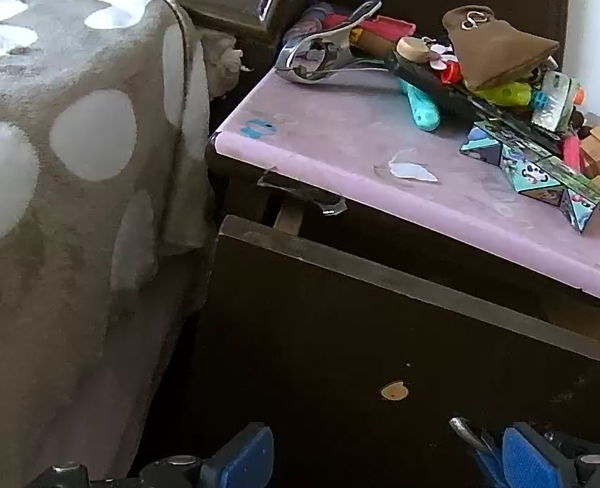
**Work out how far the point at (280,189) is from the camera's viewpoint.**
approx. 12.5 inches

**Work out how far the point at (46,333) is from the camera's viewpoint.**
approx. 9.9 inches

**Work out how far the point at (210,232) is from the camera's viewpoint.**
approx. 17.3 inches

**Work out how far the point at (64,175) is from the camera's viewpoint.**
approx. 10.2 inches

**Work out how far the point at (565,92) is from the camera's viewpoint.**
approx. 15.6 inches

